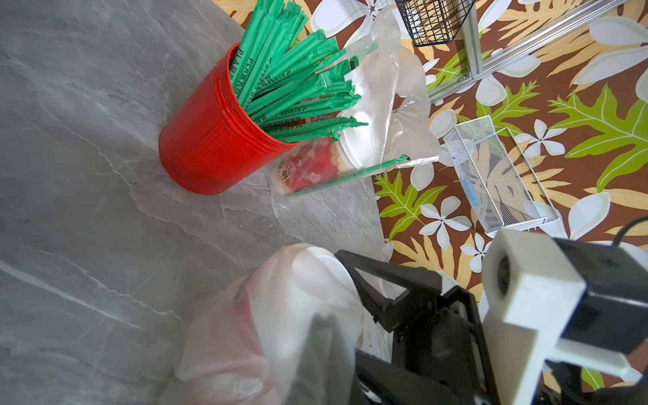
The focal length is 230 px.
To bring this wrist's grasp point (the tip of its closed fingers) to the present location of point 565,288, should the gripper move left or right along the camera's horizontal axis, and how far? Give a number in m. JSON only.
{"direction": "right", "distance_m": 0.085}

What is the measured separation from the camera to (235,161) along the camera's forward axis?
24.4 cm

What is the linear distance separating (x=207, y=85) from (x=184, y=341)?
0.248 metres

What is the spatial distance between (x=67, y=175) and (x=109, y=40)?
0.167 meters

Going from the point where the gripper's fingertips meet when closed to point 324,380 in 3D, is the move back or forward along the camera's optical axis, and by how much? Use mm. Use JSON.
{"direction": "back", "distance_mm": 27}

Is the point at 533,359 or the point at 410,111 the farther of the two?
the point at 410,111

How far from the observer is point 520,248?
0.310 ft

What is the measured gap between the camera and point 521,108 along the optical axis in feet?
2.056

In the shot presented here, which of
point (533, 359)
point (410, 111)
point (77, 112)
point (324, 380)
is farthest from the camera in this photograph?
point (410, 111)

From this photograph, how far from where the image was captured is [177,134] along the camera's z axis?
249mm

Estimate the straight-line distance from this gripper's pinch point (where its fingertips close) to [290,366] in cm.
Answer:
4.3

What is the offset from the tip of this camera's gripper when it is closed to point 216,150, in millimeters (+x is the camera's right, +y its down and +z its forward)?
(-109, -98, 137)

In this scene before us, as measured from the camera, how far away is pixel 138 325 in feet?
0.718

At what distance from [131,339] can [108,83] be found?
0.837ft

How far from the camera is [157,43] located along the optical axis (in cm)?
31.4

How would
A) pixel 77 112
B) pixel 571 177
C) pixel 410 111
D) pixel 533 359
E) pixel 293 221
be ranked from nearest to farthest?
pixel 533 359 < pixel 77 112 < pixel 410 111 < pixel 293 221 < pixel 571 177

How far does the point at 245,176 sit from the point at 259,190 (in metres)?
0.099

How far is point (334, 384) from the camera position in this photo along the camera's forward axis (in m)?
0.064

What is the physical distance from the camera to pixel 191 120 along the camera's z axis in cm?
23.1

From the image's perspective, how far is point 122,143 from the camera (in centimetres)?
24.9

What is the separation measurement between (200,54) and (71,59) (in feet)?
0.552

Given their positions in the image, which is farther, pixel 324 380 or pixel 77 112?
pixel 77 112

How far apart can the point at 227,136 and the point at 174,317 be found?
0.190 meters

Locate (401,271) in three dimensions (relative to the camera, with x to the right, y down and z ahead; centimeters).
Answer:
(6.0, 5.1, 17.3)

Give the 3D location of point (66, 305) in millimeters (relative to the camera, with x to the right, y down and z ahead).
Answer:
(-212, 81, 187)

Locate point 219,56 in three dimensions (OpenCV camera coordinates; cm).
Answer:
(-18.0, -23.7, 39.8)

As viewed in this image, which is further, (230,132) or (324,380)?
(230,132)
